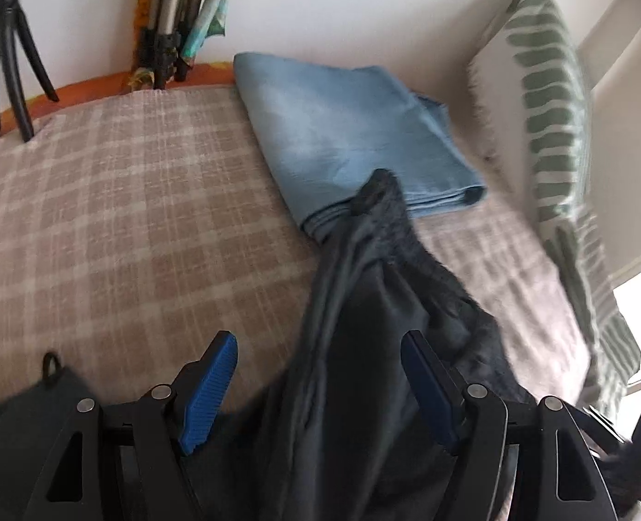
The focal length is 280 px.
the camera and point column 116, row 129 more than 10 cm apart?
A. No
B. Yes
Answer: B
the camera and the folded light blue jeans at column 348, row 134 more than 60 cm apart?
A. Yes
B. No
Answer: B
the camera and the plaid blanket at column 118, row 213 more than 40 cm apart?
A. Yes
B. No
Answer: B
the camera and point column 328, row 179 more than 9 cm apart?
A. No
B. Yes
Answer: B
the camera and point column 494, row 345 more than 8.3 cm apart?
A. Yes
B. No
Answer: A
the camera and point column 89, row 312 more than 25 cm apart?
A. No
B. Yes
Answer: A
